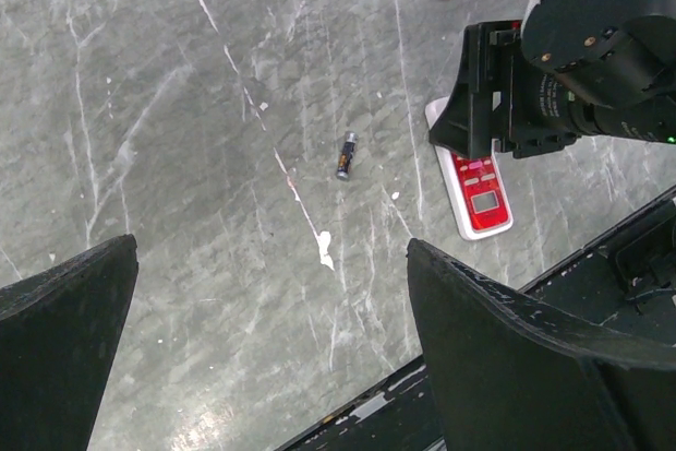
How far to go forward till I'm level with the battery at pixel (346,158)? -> 0.20 metres.
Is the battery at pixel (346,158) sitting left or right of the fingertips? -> Right.
